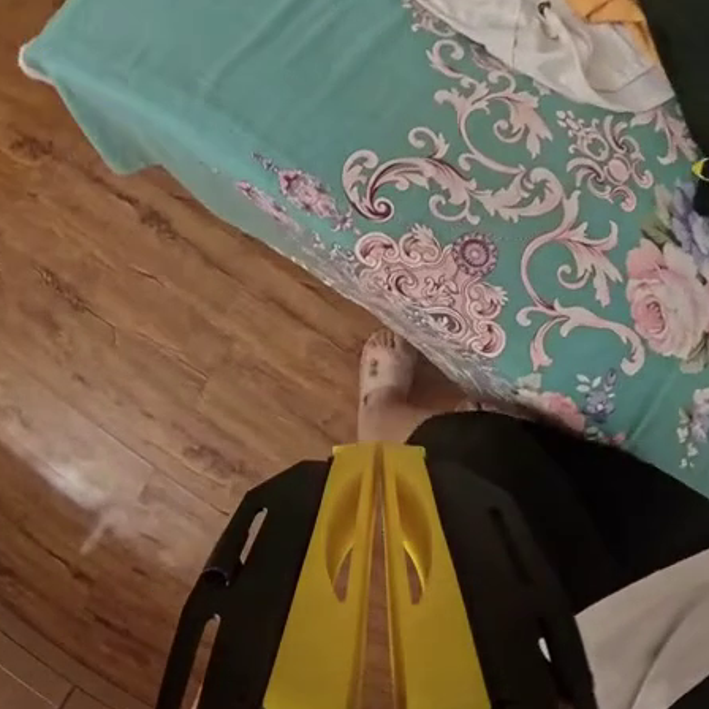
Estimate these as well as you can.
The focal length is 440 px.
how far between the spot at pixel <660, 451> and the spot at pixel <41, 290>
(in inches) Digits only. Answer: 59.7
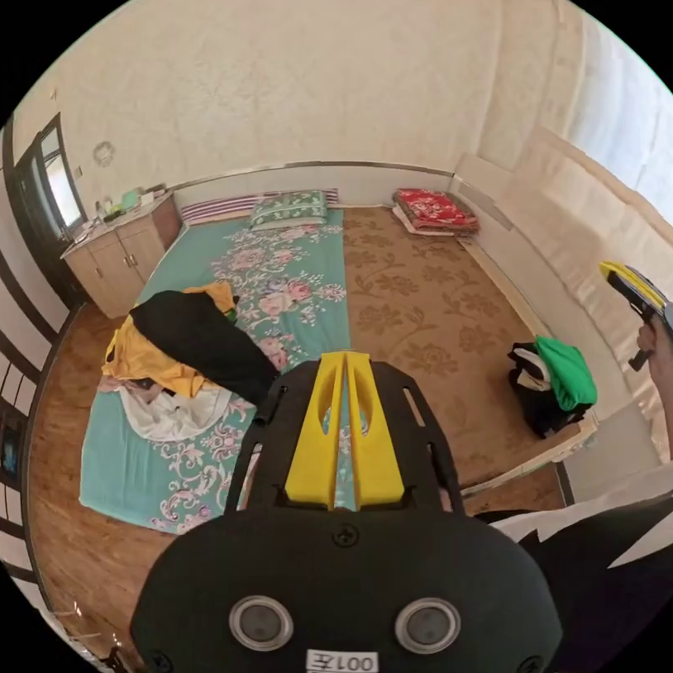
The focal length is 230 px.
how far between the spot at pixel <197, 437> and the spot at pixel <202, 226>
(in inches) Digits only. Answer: 75.5
